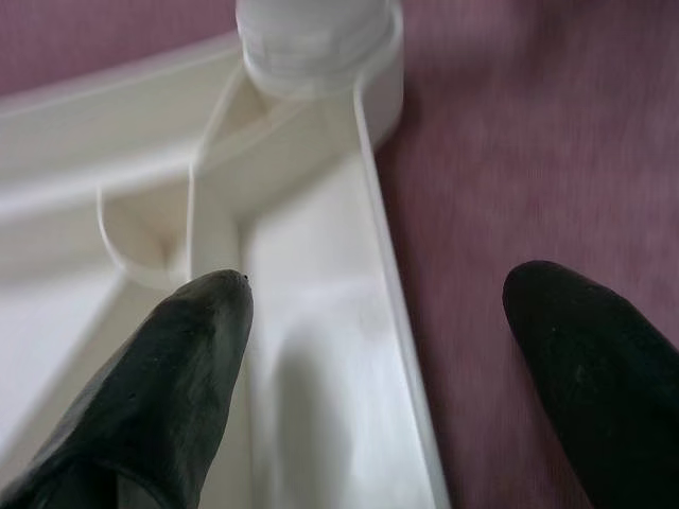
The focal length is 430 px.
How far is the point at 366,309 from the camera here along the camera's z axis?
0.125 m

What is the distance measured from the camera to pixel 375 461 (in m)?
0.107

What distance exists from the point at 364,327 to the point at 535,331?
50mm

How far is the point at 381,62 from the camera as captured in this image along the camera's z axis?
13.7 centimetres

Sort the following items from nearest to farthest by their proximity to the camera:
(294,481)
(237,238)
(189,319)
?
(189,319)
(294,481)
(237,238)

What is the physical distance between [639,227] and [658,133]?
0.119 feet

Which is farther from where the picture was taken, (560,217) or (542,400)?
(560,217)

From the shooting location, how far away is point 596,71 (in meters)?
0.152

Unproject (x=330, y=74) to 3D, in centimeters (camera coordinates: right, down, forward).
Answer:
(-0.4, -5.7, 13.5)

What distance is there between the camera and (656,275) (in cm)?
11.5

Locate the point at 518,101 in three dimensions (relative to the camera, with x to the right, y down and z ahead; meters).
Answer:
(0.063, -0.055, 0.154)

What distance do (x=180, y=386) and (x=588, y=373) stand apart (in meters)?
0.063

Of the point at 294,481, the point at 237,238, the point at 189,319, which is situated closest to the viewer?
the point at 189,319

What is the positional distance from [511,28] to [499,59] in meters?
0.019

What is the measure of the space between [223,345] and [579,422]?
6.3cm

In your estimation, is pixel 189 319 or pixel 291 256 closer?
pixel 189 319

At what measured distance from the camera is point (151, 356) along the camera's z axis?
2.41 inches

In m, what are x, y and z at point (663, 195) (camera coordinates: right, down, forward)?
(0.094, -0.018, 0.125)

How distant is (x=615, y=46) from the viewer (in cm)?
15.6

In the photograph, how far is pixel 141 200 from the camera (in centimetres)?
15.2

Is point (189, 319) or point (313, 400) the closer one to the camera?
point (189, 319)

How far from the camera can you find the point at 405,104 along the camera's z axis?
0.542 feet

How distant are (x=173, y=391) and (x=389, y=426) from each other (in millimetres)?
66
